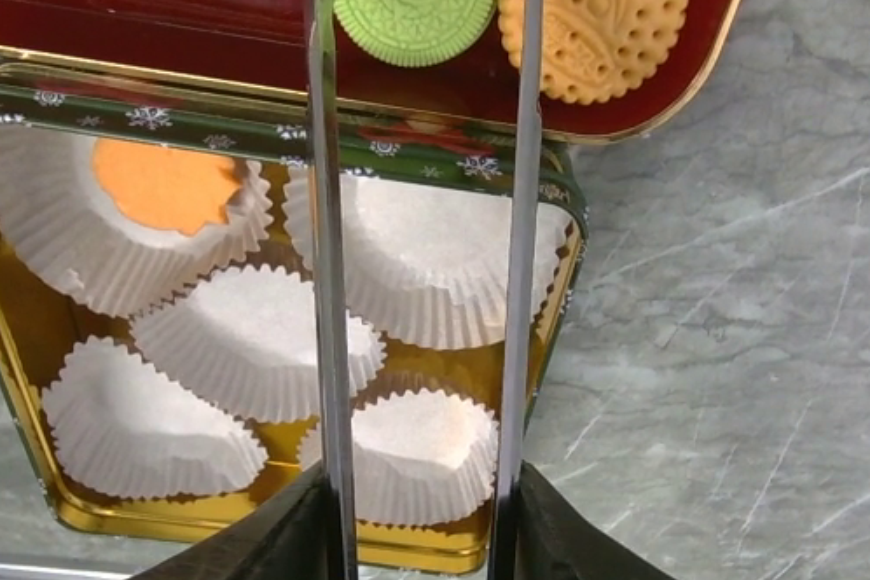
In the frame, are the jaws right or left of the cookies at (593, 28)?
Left

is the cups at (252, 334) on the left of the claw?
Yep

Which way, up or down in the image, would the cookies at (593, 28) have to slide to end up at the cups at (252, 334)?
Down

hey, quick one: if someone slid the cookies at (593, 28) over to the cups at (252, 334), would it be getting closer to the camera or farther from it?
Farther

